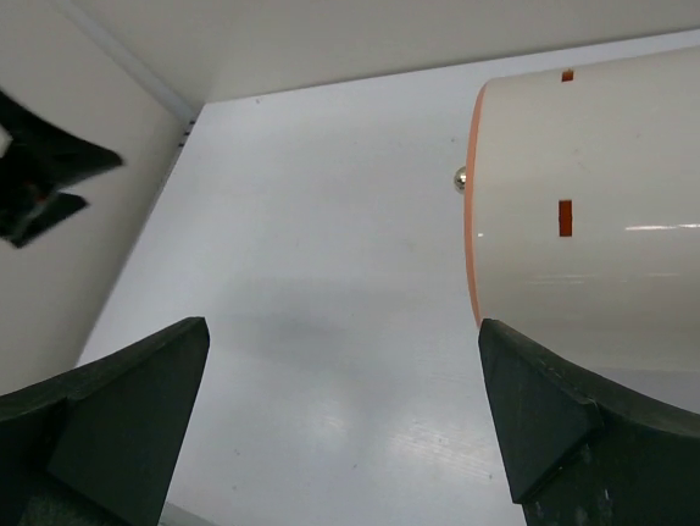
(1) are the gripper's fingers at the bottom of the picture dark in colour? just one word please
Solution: yes
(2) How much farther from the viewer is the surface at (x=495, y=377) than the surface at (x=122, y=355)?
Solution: 0.8 in
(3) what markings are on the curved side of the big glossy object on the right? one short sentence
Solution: it has small reddish-brown rectangular marks on it.
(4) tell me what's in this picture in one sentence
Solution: two dark gripper fingers reach over a white surface, with a glossy cream rounded object on the right, a small shiny ball beside it and a blurry black pointed thing at the upper left.
